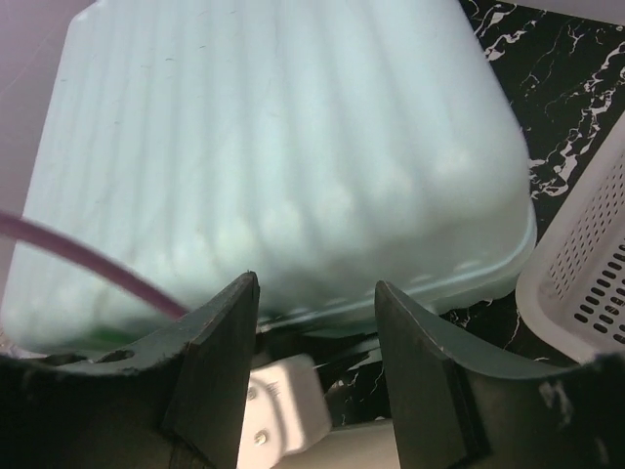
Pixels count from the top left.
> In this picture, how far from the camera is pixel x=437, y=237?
Looks like 19.6 centimetres.
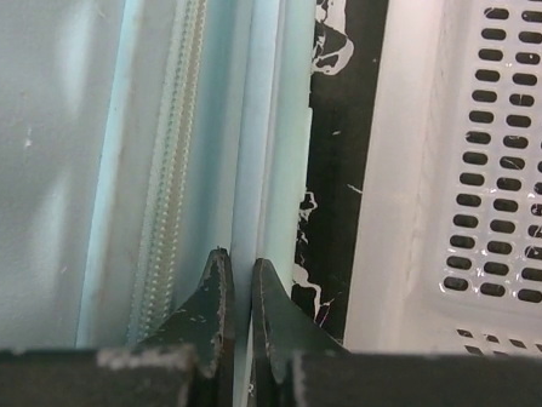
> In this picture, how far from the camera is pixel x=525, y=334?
Looks like 21.2 centimetres.
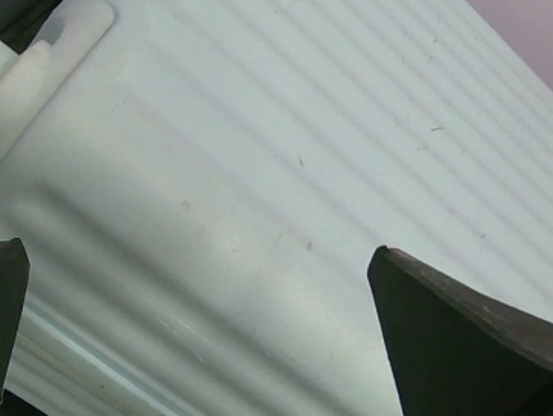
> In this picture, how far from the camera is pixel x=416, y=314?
Looks like 12.5 centimetres.
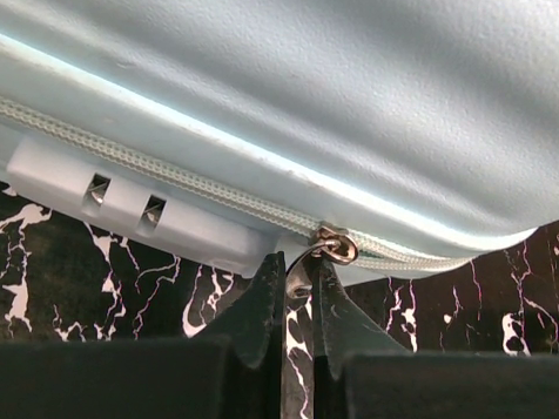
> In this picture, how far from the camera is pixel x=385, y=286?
Looks like 28.2 centimetres.
